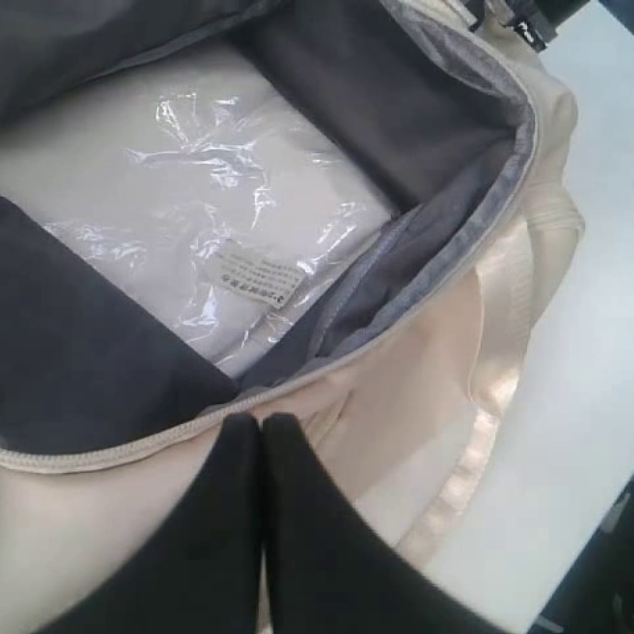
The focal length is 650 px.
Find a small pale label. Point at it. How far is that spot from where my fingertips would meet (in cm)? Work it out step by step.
Where the fingertips would meet: pixel (259, 460), depth: about 12.0 cm
Small pale label: pixel (254, 276), depth: about 33.5 cm
Ahead = object depth - fingertip depth = 33.5 - 12.0 = 21.5 cm
Right of the fingertips: about 0.0 cm
Down from the fingertips: about -3.7 cm
Distance = sqrt(ahead^2 + right^2 + down^2) = sqrt(21.5^2 + 0.0^2 + (-3.7)^2) = 21.8 cm
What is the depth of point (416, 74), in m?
0.387
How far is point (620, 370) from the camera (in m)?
0.469
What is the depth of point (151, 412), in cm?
24.4
